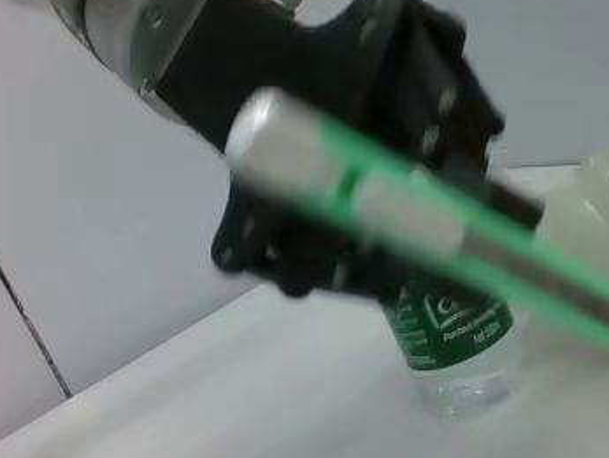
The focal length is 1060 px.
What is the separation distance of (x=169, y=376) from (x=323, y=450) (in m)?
0.277

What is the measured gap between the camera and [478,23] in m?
0.878

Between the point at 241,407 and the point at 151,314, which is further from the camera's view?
the point at 151,314

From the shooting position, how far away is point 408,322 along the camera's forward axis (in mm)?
516

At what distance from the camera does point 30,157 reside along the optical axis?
0.907 metres

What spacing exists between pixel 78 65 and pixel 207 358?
0.912 ft

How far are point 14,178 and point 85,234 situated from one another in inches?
2.87

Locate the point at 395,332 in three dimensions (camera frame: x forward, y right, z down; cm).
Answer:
(53.2, 4.6, 5.2)

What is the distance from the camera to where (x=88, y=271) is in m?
0.929

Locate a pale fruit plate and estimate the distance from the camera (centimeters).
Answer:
(606, 223), 60.4 centimeters

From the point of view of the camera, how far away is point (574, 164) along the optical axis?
34.09 inches

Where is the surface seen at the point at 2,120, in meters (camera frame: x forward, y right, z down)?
(0.897, -0.245, -0.090)

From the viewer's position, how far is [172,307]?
0.954 m

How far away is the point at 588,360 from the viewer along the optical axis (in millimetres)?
519

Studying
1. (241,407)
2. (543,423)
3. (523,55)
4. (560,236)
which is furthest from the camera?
(523,55)

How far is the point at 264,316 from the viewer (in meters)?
0.862

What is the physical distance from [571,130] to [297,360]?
301 mm

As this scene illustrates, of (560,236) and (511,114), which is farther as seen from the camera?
(511,114)
